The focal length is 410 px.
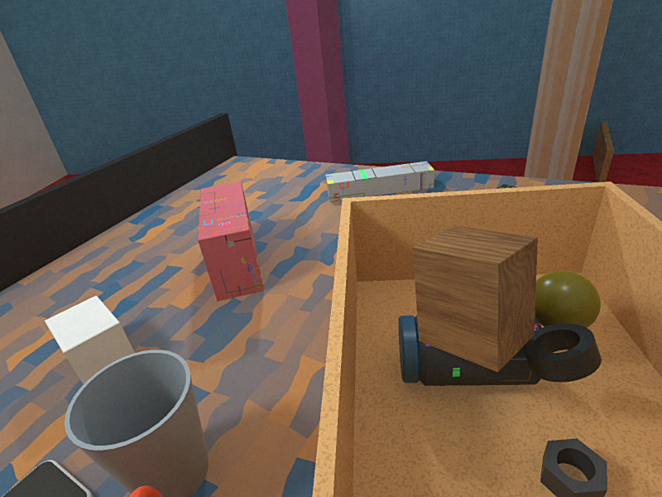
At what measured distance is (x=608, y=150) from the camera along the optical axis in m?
2.41

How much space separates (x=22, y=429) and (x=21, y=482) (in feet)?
0.23

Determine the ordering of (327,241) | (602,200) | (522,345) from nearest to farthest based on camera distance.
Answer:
(522,345) → (602,200) → (327,241)

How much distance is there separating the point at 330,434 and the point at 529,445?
199mm

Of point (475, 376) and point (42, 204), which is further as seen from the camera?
point (42, 204)

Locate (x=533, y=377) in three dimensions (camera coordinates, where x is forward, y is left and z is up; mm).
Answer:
(349, -173, -110)

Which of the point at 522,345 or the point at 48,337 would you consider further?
the point at 48,337

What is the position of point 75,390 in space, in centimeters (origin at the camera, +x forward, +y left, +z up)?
(43.3, 27.1, -15.0)

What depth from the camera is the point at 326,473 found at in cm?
21.1

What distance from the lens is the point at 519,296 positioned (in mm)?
296

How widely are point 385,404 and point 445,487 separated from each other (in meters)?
0.09

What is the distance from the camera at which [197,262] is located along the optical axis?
627 mm

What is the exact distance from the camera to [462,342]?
1.011ft

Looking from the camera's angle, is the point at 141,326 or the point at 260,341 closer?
the point at 260,341

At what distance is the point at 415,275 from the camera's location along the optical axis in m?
0.32

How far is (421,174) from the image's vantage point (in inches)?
29.44

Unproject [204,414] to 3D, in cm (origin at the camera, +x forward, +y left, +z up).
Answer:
(39.1, 12.1, -15.9)

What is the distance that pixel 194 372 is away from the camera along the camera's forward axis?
0.44 metres

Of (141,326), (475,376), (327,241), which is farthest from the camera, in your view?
(327,241)

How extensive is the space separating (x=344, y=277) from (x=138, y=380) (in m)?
0.19

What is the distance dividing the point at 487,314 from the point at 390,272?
0.25 m

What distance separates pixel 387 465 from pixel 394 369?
0.10 meters

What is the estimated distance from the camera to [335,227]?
676 mm
